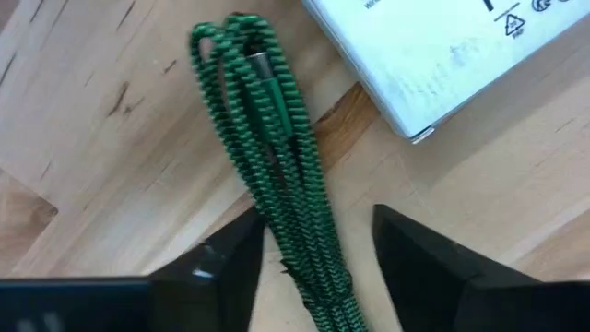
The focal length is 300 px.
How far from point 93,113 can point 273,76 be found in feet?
0.21

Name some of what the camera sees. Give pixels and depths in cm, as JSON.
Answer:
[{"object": "flat white box", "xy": [442, 55], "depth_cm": 7.6}]

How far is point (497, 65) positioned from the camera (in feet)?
0.25

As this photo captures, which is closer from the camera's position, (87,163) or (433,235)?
(433,235)

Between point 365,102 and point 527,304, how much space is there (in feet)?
0.22

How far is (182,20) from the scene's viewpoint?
0.289 ft

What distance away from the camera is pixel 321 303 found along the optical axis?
0.361 feet

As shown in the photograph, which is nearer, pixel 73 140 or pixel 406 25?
pixel 406 25

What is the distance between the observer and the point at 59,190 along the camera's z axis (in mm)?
107

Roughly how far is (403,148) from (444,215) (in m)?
0.03

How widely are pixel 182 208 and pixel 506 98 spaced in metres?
0.12

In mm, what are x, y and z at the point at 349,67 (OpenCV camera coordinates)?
(16, -31, 92)

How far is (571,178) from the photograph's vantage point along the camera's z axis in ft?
0.34

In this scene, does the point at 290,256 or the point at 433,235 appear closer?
the point at 433,235

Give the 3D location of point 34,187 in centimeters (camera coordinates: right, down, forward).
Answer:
(-9.5, 0.7, 10.7)

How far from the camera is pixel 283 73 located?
83mm

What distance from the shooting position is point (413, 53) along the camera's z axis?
0.08 m

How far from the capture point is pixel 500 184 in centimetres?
10.6
